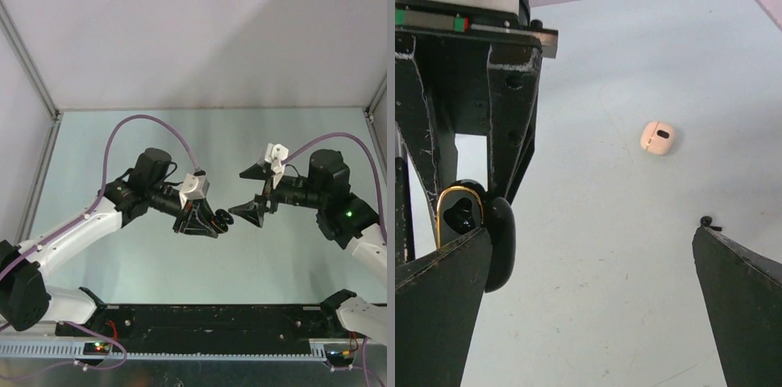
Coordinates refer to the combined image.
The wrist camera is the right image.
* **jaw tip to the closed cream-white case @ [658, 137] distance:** 38 cm
